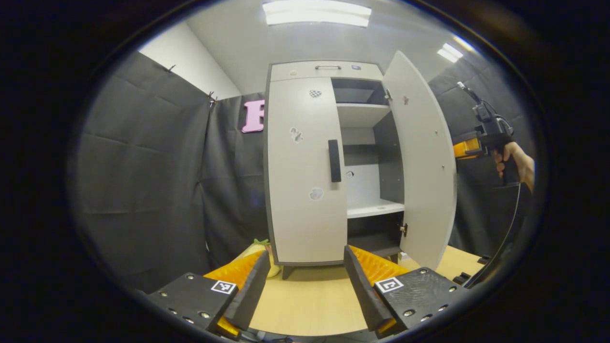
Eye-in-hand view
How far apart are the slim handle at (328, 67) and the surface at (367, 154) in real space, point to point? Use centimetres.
56.5
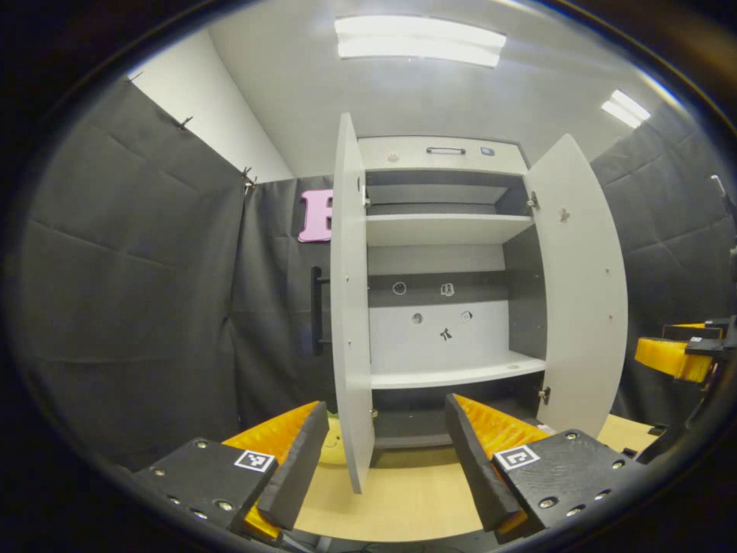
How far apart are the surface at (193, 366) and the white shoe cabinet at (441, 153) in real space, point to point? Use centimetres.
122.2
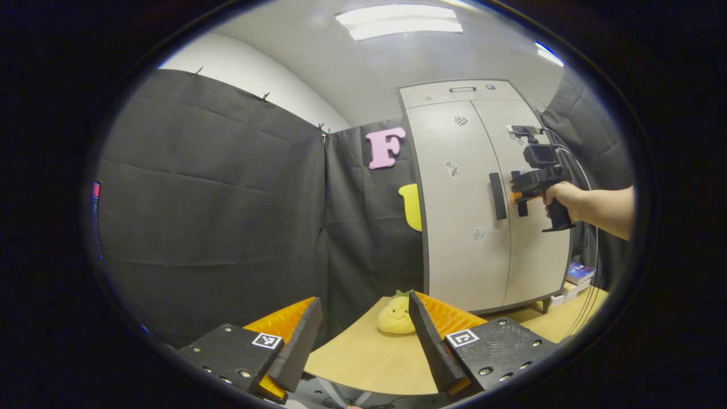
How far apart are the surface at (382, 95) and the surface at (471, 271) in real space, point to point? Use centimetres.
270.2
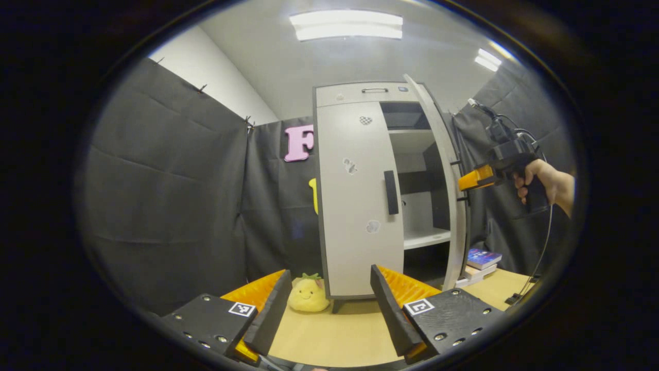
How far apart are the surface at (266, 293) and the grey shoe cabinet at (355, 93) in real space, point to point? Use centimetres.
79.0
